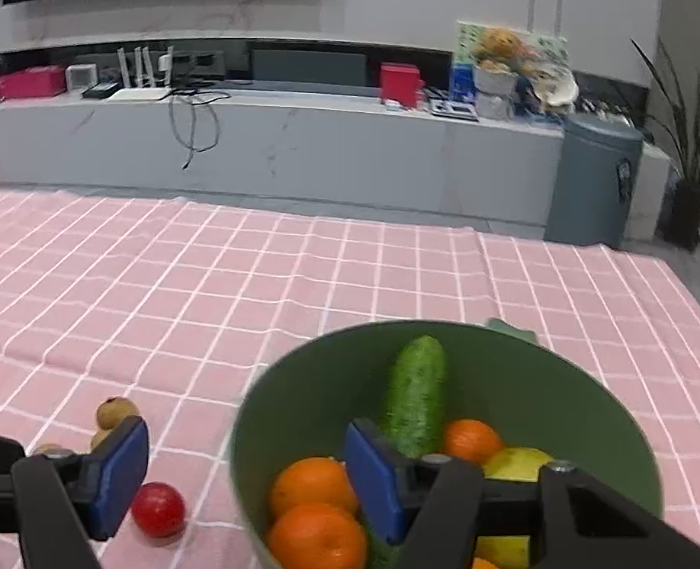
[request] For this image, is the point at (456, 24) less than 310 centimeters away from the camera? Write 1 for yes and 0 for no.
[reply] 1
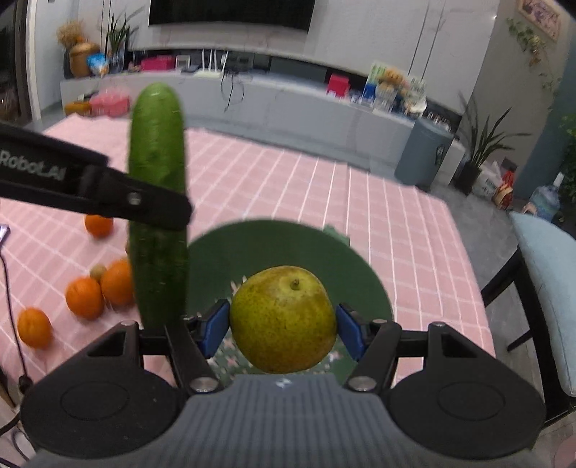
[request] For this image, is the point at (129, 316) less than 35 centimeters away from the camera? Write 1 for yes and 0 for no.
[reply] 1
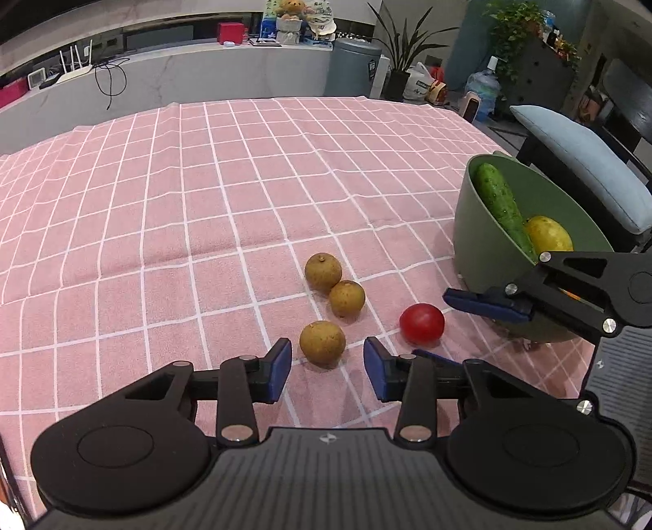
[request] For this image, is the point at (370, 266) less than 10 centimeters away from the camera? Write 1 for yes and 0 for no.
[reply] 0
